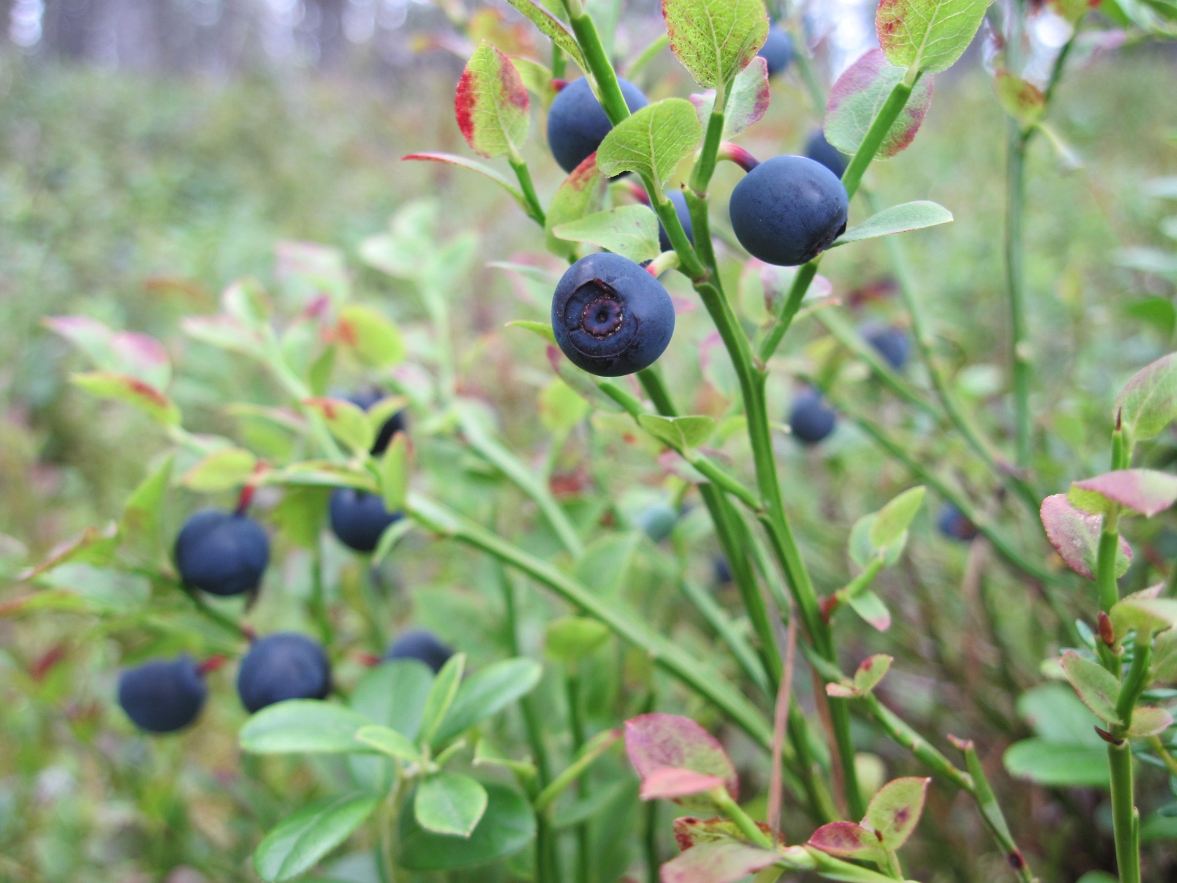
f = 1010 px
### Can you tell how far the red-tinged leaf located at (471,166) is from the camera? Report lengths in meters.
0.068m

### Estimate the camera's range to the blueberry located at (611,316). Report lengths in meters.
0.062m

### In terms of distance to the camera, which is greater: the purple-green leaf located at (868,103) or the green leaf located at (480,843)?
the green leaf

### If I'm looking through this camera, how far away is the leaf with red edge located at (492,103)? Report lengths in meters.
0.070m

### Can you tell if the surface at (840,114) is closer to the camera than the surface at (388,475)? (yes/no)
yes

